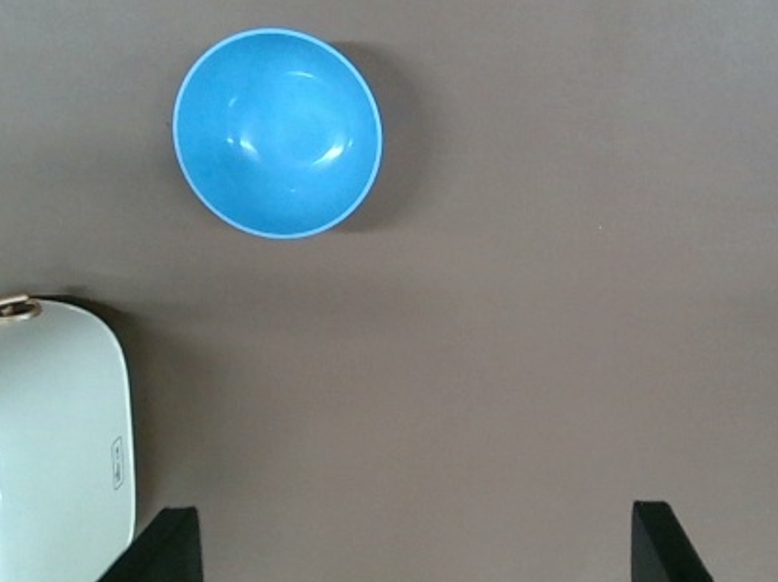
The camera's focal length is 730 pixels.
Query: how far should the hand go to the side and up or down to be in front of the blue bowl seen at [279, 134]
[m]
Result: Roughly 0.124 m left and 0.108 m up.
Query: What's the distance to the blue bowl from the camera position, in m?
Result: Maybe 0.518 m.
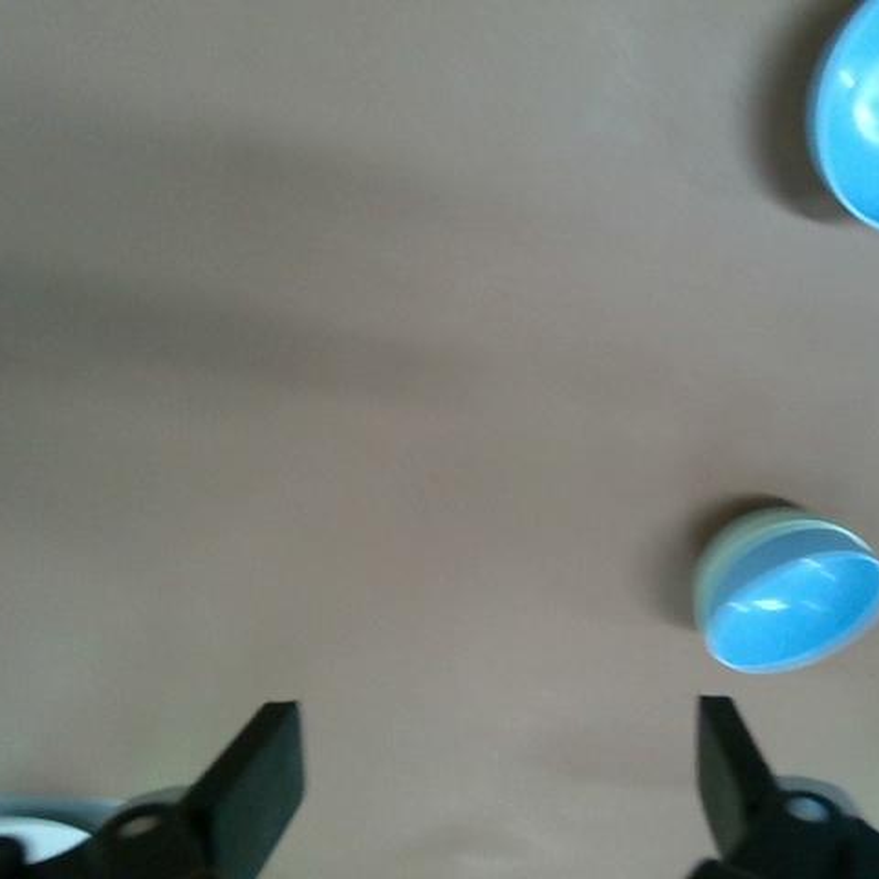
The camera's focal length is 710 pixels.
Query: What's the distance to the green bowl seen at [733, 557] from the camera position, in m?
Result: Maybe 0.495 m.
